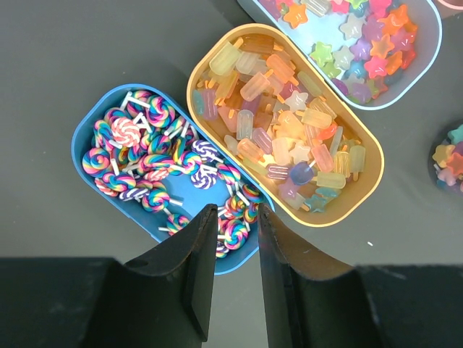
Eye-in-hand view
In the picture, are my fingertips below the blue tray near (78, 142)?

yes

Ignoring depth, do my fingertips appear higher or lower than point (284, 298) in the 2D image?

higher

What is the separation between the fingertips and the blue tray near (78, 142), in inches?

6.6

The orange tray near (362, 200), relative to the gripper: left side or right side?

right

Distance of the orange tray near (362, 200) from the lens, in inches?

10.3

